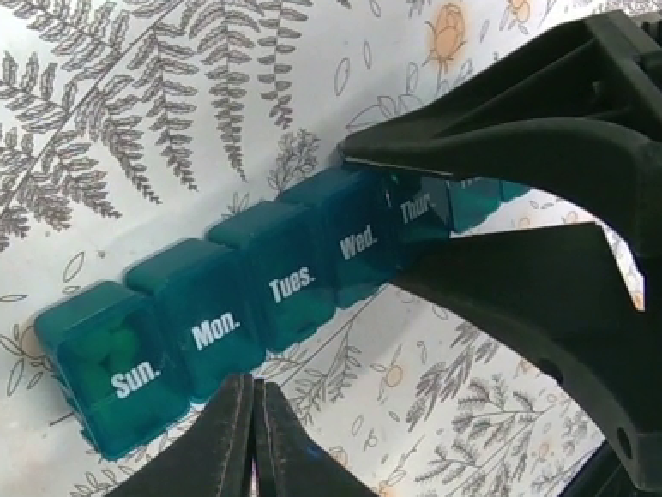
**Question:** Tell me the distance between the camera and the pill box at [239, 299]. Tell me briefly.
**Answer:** The camera is 18.7 centimeters from the pill box at [239, 299].

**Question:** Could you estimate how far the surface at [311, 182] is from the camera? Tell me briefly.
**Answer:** Depth: 21.7 centimeters.

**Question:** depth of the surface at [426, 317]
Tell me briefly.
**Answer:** The surface at [426, 317] sits about 28.4 centimeters away.

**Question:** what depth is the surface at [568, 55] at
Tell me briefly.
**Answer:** The depth is 18.9 centimeters.

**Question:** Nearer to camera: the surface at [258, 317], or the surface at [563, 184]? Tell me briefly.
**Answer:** The nearer one is the surface at [563, 184].

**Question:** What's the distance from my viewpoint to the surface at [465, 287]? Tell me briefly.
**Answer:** About 21.8 centimeters from the camera.

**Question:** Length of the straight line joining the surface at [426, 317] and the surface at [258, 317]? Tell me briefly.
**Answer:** Roughly 11.0 centimeters.

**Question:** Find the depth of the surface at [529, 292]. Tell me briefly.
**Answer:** Approximately 21.0 centimeters.

